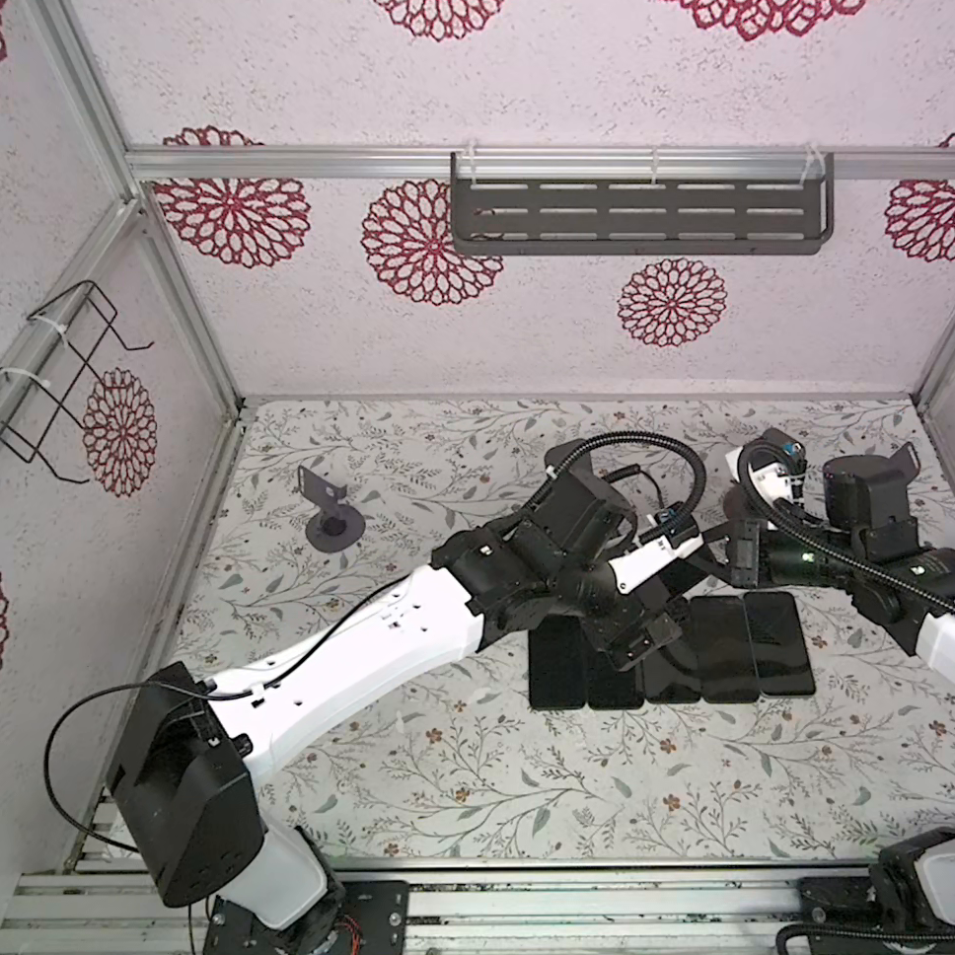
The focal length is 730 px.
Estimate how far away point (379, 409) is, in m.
1.231
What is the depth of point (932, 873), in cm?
63.4
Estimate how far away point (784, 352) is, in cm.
123.2
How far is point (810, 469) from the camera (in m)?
1.150
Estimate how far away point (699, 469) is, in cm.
59.8
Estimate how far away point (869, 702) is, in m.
0.911
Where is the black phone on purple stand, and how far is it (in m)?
(557, 676), 0.923 m
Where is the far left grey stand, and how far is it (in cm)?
(337, 526), 106.4 cm
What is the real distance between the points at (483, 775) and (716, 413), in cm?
69.0
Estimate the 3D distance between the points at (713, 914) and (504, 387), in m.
0.823
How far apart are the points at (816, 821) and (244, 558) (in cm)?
81.1
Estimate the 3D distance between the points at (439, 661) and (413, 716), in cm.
41.0
